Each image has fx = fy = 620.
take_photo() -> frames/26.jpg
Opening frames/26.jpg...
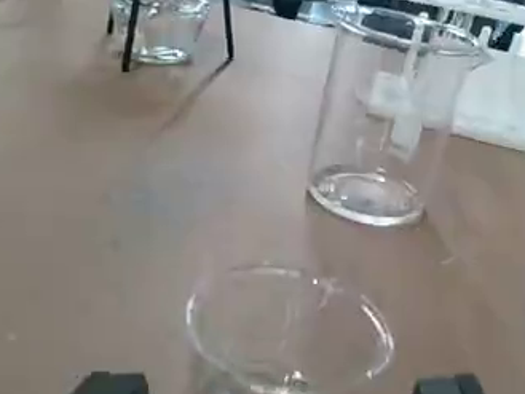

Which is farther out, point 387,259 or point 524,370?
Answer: point 387,259
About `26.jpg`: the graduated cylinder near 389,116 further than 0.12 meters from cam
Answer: yes
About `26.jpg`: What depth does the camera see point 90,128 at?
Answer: 0.379 meters
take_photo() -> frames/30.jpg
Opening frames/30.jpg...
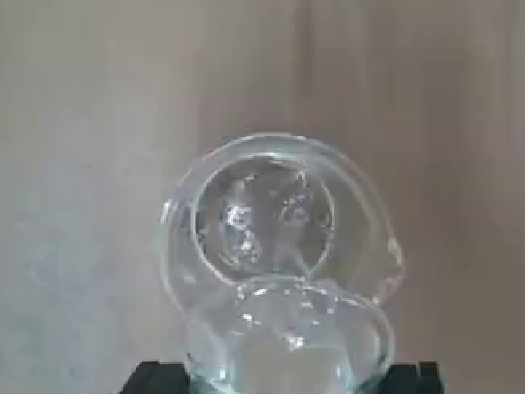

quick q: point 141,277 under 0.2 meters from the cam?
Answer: no
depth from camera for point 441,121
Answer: 0.302 meters
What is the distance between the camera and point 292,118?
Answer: 0.299 meters
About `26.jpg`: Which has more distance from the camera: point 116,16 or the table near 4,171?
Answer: point 116,16
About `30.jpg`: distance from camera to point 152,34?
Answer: 0.294 meters
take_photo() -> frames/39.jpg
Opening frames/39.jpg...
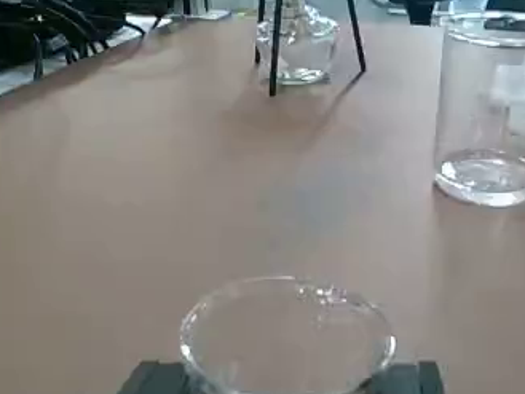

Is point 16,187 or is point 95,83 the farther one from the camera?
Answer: point 95,83
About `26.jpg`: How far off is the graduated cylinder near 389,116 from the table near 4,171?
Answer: 0.190 meters
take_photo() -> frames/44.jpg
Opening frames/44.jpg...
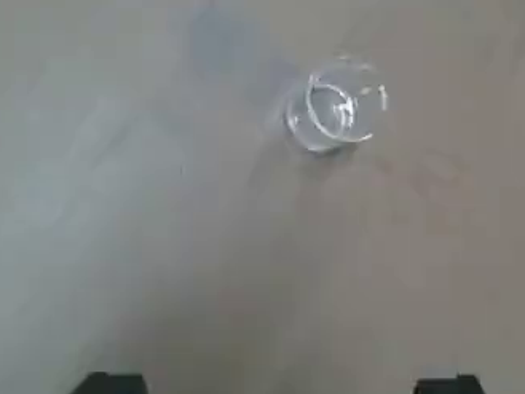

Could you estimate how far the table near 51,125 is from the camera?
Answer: 0.370 meters
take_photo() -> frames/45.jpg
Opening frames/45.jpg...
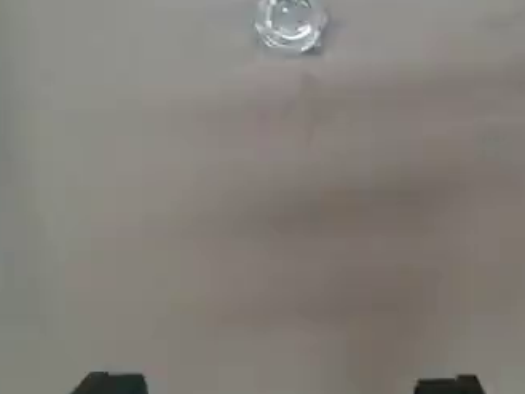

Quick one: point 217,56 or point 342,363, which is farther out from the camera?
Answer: point 342,363
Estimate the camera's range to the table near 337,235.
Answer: 0.581 meters
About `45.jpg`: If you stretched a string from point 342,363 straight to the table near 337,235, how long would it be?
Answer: 0.142 meters
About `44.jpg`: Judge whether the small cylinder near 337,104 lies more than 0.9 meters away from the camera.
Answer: no
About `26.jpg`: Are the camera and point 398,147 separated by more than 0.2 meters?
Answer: yes
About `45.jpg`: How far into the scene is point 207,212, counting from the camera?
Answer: 0.587 meters
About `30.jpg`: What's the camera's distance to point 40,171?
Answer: 0.297 meters
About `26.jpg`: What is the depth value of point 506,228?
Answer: 0.341 meters
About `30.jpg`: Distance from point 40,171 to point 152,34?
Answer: 0.082 meters
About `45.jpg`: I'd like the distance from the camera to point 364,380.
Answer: 0.633 meters
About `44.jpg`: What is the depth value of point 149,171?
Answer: 0.380 meters
